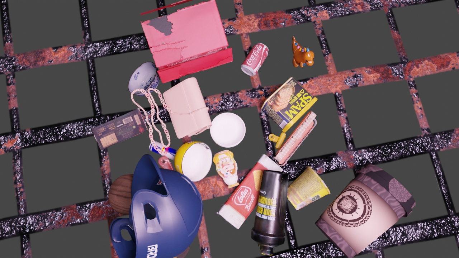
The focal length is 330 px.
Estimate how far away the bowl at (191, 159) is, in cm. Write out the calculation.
Edge pixels: (193, 141), (193, 181)
Actual size ≈ 11.8 cm
Size in pixels = 181 − 141 = 40 px
Distance = focal length × actual size ÷ size in pixels = 330 × 11.8 ÷ 40 = 97.4 cm
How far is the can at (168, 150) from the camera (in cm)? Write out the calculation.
Edge pixels: (149, 144), (175, 155)
Actual size ≈ 8.3 cm
Size in pixels = √((175 − 149)² + (155 − 144)²) = 28 px
Distance = focal length × actual size ÷ size in pixels = 330 × 8.3 ÷ 28 = 97.8 cm
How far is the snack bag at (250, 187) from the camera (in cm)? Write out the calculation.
Edge pixels: (274, 161), (227, 221)
Actual size ≈ 22.6 cm
Size in pixels = √((274 − 227)² + (221 − 161)²) = 76 px
Distance = focal length × actual size ÷ size in pixels = 330 × 22.6 ÷ 76 = 98.1 cm
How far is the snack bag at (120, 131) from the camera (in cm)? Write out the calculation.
Edge pixels: (95, 140), (143, 119)
Actual size ≈ 15.7 cm
Size in pixels = √((143 − 95)² + (140 − 119)²) = 52 px
Distance = focal length × actual size ÷ size in pixels = 330 × 15.7 ÷ 52 = 99.6 cm
